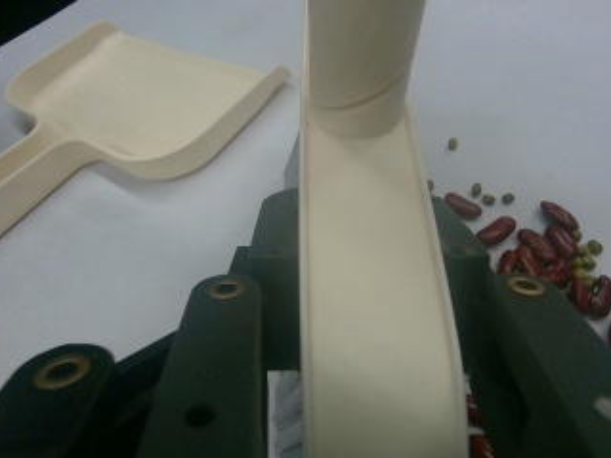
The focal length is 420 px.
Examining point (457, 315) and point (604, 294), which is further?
point (604, 294)

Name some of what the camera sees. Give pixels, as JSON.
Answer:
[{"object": "bristles", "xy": [285, 416]}, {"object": "brush handle", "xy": [361, 48]}]

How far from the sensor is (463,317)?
0.261 feet

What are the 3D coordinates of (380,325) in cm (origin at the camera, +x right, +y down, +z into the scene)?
(1.3, 1.6, 6.9)

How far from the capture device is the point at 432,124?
0.206 m

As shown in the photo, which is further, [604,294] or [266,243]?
[604,294]

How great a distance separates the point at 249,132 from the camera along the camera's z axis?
0.756 feet

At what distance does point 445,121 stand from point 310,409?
17.9 centimetres

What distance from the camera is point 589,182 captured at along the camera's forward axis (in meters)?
0.168

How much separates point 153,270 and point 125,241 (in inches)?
1.03

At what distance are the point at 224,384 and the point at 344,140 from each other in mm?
57

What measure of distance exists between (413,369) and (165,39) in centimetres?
32.3

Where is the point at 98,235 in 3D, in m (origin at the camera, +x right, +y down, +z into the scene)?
(-0.101, 0.003, 0.207)

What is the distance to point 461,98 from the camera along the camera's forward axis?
8.43 inches

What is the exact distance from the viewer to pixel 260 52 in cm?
27.7

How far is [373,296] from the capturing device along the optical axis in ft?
0.234

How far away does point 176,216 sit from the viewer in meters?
0.204

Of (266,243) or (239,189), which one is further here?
(239,189)
